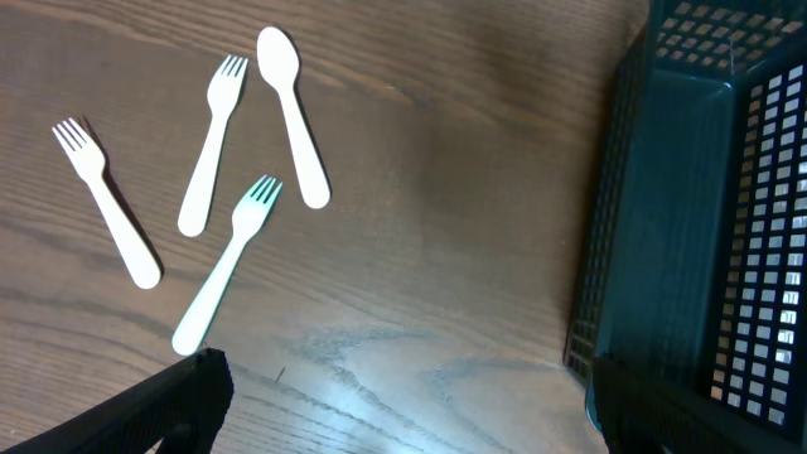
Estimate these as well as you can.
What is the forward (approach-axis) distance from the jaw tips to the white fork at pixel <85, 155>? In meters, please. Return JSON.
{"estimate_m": 0.267}
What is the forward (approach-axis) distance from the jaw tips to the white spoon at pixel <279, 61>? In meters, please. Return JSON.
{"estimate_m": 0.306}
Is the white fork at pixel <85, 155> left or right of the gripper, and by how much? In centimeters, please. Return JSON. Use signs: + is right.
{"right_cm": -27.5}
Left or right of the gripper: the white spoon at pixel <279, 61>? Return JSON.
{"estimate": "left"}
